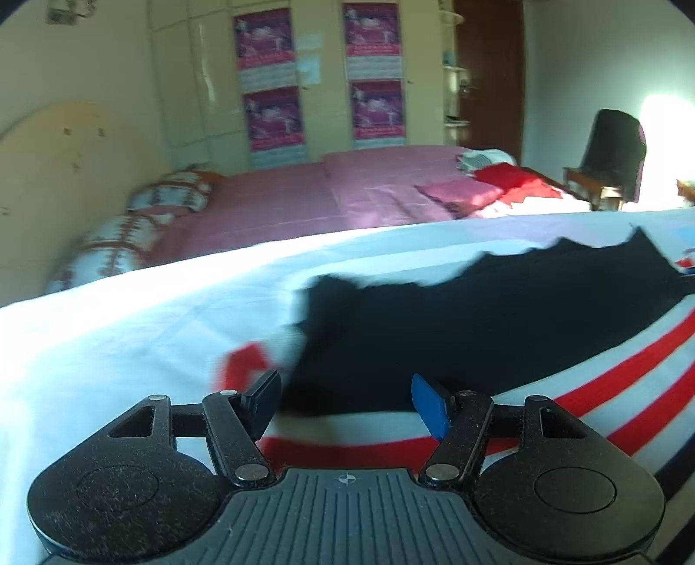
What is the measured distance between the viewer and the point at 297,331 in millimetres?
208

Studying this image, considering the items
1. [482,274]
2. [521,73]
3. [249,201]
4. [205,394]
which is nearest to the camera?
[205,394]

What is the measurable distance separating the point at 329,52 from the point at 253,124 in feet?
2.459

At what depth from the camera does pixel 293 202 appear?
49.02 inches

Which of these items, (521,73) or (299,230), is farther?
(521,73)

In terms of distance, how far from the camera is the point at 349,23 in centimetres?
163.0

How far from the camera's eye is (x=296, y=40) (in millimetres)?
1661

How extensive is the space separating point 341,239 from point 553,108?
3.315 m

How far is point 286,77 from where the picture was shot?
1.824 metres

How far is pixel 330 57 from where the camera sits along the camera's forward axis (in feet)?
5.855

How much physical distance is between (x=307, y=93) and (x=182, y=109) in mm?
906

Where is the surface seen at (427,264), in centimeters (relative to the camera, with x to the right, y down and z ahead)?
(6.5, -3.3, 26.8)

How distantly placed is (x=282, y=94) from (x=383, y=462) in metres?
2.387

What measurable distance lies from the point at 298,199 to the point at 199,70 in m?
1.494

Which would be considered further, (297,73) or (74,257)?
(297,73)

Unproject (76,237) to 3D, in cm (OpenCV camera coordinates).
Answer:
(-103.4, -25.6, 89.6)

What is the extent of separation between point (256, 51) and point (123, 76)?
92.0 centimetres

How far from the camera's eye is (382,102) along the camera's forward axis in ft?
6.711

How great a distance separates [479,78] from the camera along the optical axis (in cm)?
238.0

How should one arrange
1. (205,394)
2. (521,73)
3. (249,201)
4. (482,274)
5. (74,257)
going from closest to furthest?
(205,394), (482,274), (74,257), (249,201), (521,73)

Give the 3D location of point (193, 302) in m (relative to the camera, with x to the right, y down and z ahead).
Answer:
(-0.135, -0.002, 0.261)

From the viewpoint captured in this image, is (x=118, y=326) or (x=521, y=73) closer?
(x=118, y=326)

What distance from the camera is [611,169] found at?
5.672 feet
